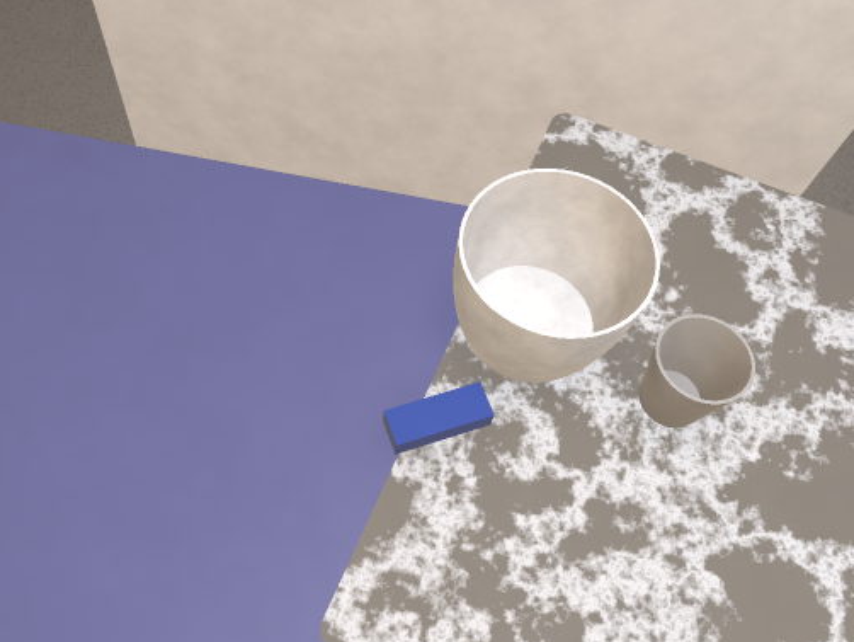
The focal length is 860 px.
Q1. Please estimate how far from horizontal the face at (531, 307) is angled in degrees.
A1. 0

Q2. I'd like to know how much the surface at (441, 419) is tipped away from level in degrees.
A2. 1

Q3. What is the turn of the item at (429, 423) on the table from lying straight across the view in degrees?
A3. 21

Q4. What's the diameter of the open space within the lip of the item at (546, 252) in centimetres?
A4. 15.3

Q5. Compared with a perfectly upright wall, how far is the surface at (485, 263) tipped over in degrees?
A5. 17

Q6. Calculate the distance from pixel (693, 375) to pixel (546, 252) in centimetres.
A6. 16.9

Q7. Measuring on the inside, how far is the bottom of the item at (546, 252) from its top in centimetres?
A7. 11.8

